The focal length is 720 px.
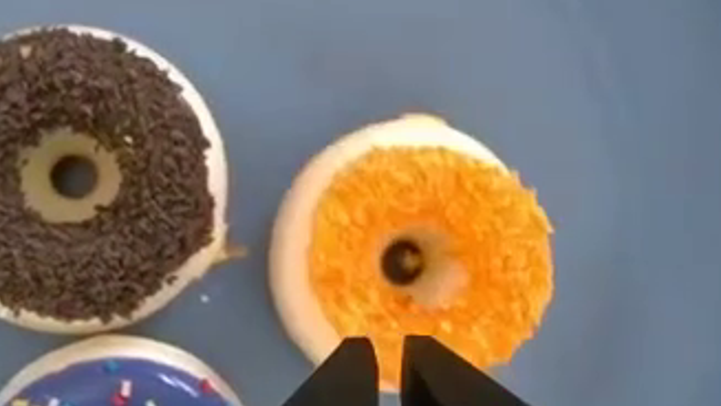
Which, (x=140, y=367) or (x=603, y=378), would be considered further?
(x=603, y=378)

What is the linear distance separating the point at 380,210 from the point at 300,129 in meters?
0.024

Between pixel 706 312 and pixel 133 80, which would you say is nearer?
pixel 133 80

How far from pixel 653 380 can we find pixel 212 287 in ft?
0.290

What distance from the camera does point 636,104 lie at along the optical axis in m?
0.144

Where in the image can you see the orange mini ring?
[362, 323]

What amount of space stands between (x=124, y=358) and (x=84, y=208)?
2.5 cm

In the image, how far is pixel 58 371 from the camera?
0.319ft

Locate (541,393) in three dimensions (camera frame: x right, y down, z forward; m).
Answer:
(0.036, 0.039, 0.145)

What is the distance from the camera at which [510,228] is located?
11.9 centimetres

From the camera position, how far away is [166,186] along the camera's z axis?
107mm

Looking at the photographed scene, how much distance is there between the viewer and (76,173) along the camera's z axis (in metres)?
0.108

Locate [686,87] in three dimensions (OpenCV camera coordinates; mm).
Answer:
(61, -22, 141)

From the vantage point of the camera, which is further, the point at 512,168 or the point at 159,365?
the point at 512,168

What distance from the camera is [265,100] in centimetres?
12.7

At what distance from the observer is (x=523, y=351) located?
0.474 ft

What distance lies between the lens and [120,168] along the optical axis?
0.108m

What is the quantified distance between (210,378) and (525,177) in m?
0.073
